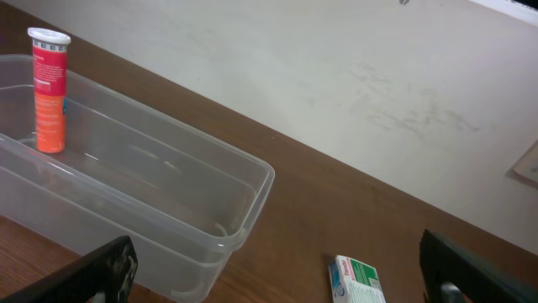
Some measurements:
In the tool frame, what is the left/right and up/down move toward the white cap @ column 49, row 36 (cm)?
Left 21.9 centimeters, then up 6.2 centimeters
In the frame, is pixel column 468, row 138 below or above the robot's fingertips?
Above
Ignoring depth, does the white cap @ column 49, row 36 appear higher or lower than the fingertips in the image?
Higher
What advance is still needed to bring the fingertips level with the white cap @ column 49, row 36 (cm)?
Approx. 21.9 centimeters
